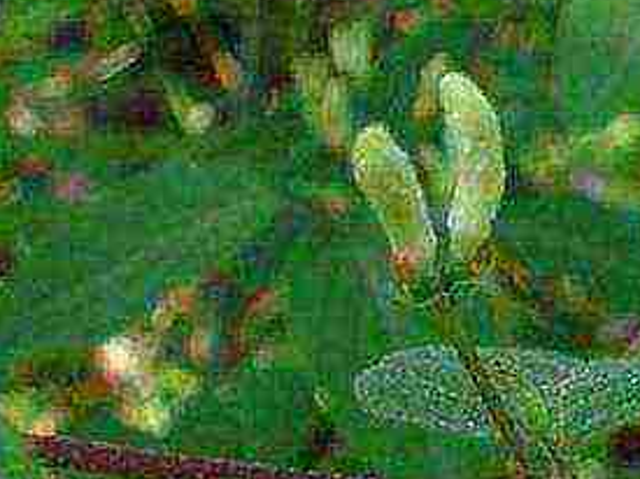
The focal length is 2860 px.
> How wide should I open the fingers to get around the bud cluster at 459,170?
0.9 cm.
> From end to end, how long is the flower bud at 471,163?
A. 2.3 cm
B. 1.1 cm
B
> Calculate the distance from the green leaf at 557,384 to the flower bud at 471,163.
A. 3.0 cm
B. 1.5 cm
B
